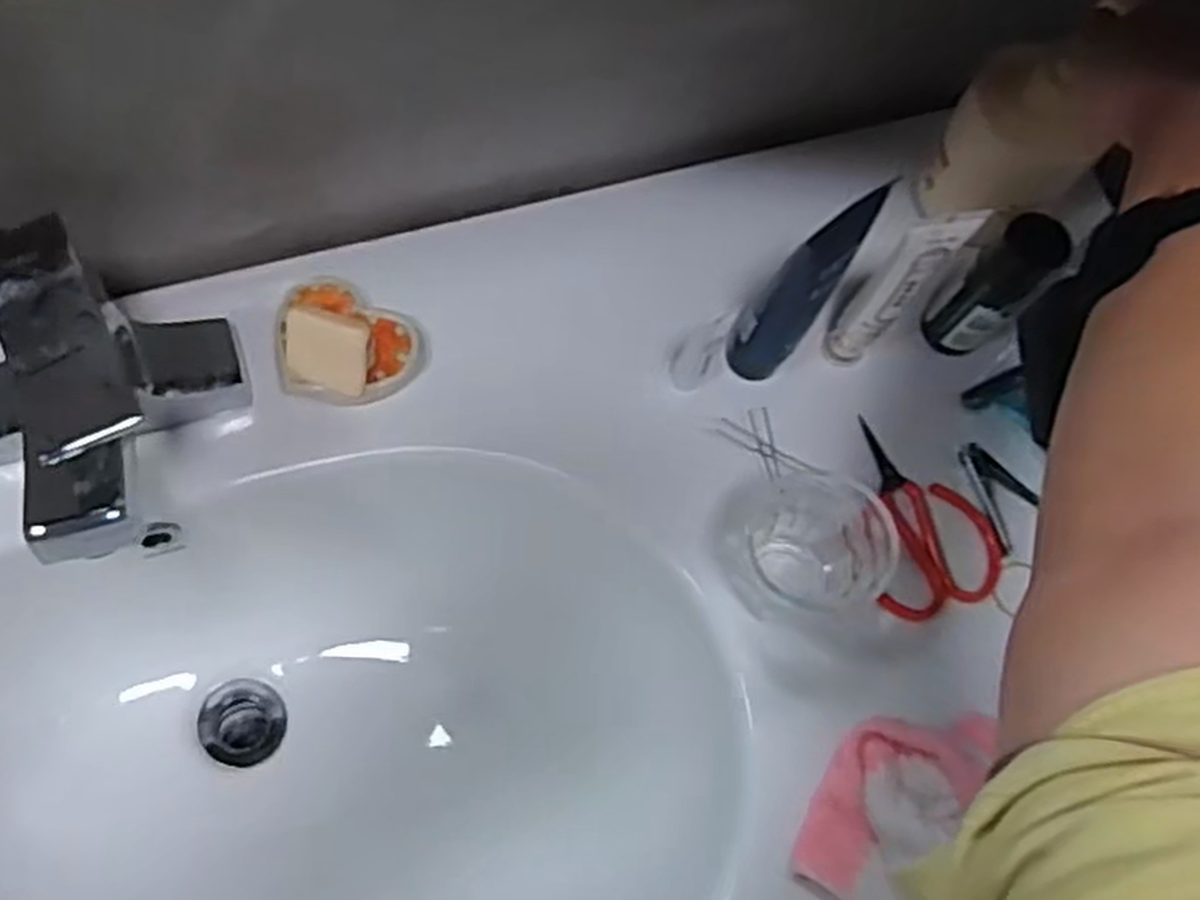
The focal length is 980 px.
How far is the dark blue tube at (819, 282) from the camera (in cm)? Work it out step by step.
Edges: (888, 183), (734, 375)
Physical size ≈ 12.7 cm
Size in the image = √((888 − 734)² + (375 − 183)²) = 246 px
Distance from the camera = focal length × physical size ÷ size in the image = 980 × 12.7 ÷ 246 = 50.6 cm
